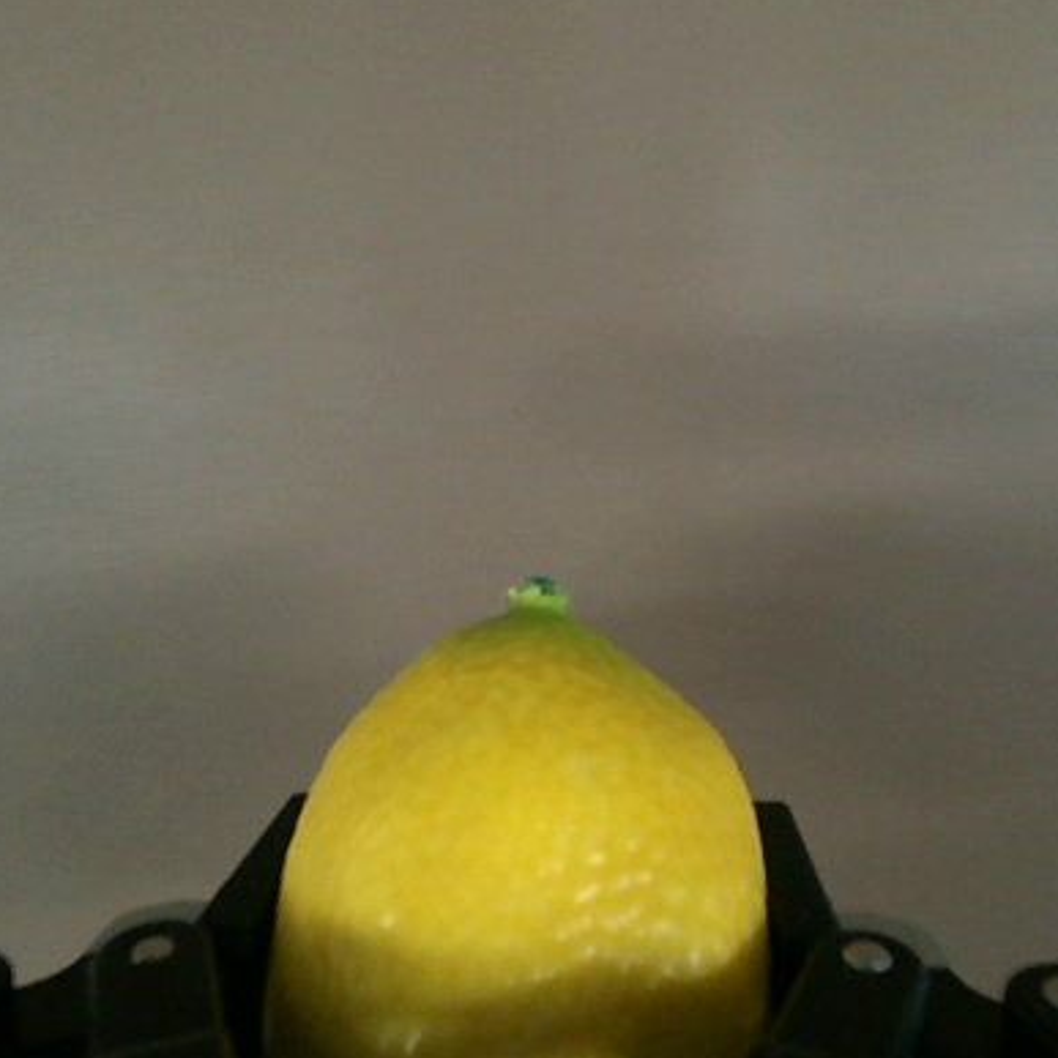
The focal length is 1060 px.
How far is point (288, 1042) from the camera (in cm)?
11.3
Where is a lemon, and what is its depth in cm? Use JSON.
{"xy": [520, 930], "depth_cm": 10.5}
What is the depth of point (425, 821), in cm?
11.3
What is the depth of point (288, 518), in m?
0.280
